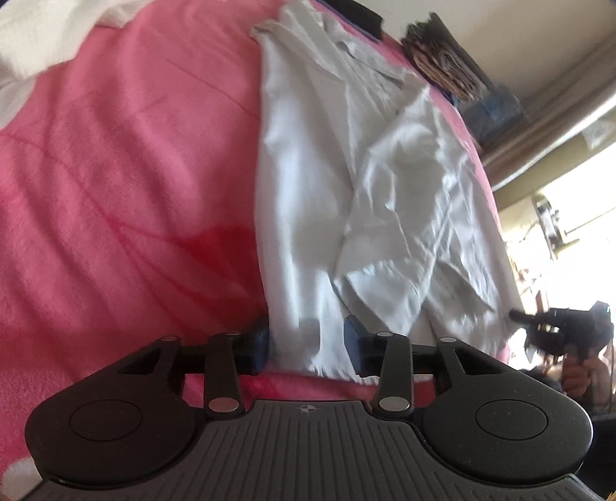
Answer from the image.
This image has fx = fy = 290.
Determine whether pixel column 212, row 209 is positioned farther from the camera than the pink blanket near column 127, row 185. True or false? true
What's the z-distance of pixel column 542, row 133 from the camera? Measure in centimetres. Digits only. 112.6
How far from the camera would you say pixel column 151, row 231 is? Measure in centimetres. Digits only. 13.1
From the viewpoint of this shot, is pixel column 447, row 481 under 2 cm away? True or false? false
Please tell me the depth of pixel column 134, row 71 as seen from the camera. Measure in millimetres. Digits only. 149
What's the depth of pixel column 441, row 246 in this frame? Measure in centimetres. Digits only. 28.2
